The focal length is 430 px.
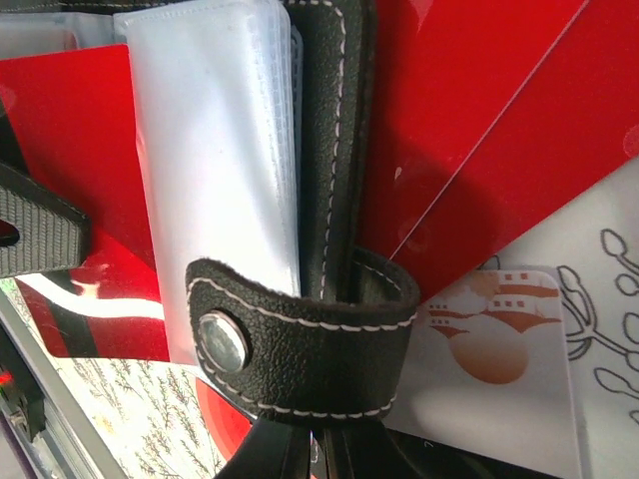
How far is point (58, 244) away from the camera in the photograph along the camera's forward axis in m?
0.110

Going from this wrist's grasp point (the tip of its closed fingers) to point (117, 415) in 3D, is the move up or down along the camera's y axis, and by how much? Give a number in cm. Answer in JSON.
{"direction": "down", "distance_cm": 5.2}

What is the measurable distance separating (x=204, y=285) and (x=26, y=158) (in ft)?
0.263

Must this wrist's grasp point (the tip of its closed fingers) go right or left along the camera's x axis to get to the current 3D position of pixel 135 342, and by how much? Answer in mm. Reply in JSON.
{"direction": "left", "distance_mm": 54}

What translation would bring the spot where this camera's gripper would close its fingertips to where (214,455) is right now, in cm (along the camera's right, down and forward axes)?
(-3.9, 4.2, 5.6)

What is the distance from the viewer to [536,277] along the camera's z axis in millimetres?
63

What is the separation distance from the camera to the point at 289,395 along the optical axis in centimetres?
6.0

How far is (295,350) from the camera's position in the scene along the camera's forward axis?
0.058 meters

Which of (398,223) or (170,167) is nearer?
(398,223)

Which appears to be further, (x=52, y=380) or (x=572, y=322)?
(x=52, y=380)

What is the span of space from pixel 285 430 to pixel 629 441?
50 mm

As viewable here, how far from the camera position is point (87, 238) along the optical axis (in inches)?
4.43

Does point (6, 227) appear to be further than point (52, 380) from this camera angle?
No

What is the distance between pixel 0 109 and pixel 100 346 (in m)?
0.069

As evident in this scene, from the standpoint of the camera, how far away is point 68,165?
0.352 ft

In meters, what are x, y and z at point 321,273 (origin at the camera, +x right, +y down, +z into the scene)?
(0.000, 0.006, 0.076)

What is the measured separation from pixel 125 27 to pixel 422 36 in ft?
0.229

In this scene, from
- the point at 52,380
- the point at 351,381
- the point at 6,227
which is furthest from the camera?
the point at 52,380

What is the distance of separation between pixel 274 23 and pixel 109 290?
0.087 meters

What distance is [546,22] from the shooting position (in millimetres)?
51

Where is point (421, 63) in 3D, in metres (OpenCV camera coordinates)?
(0.015, -0.026, 0.062)

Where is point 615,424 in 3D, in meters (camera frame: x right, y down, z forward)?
(0.043, 0.027, 0.062)

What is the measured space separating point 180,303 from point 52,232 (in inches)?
1.48

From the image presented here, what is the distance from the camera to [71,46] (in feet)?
0.352

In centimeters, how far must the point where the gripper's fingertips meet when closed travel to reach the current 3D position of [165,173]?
6.2

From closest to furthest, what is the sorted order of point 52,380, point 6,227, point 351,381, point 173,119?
point 351,381, point 173,119, point 6,227, point 52,380

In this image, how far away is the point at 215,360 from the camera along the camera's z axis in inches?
2.57
